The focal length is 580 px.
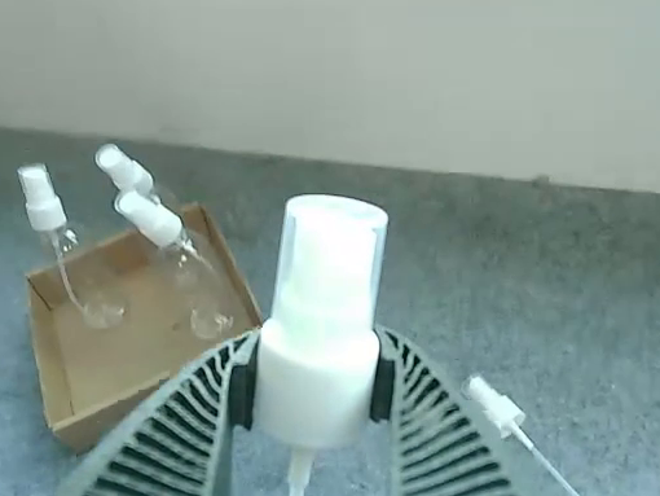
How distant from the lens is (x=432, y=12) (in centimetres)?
43.7

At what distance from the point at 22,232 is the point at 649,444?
563 millimetres

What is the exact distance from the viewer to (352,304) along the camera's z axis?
11.0cm

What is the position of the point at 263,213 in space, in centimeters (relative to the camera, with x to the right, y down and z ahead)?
(-6.3, -3.3, 55.1)

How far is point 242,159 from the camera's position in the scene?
0.605 metres

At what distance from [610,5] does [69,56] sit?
490mm

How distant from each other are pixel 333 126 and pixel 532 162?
0.608ft

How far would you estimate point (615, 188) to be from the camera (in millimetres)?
511

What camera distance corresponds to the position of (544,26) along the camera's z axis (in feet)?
1.380

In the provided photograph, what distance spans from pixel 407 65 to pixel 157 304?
0.289 metres

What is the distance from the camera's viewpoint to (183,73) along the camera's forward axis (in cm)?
55.6

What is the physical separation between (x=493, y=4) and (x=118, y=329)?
38.7 cm

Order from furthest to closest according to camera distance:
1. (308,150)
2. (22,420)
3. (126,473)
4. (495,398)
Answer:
(308,150)
(22,420)
(495,398)
(126,473)

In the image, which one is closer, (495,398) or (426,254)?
(495,398)

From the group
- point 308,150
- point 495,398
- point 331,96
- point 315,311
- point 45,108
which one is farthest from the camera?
point 45,108

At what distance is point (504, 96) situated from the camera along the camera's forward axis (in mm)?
475

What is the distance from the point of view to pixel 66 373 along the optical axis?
0.463m

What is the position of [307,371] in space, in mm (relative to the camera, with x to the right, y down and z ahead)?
(-4, 23, 109)

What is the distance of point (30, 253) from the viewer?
1.838ft

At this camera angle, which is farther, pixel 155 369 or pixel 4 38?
pixel 4 38

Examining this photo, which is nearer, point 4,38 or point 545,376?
point 545,376

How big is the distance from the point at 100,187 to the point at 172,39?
17.7cm

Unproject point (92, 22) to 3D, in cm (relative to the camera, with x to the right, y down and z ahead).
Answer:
(-22.0, -20.8, 54.1)
